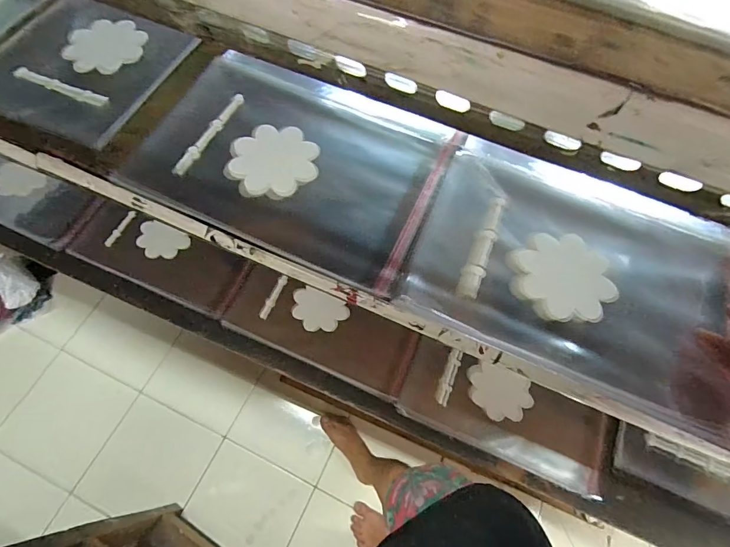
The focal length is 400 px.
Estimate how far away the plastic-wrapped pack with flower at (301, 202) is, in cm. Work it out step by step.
Endpoints: (169, 111), (424, 216)
Physical size: about 37.6 cm
Apparent size = sqrt((424 - 169)^2 + (216 - 111)^2) = 276 px
Depth = focal length * physical size / apparent size = 400 * 37.6 / 276 = 54.5 cm
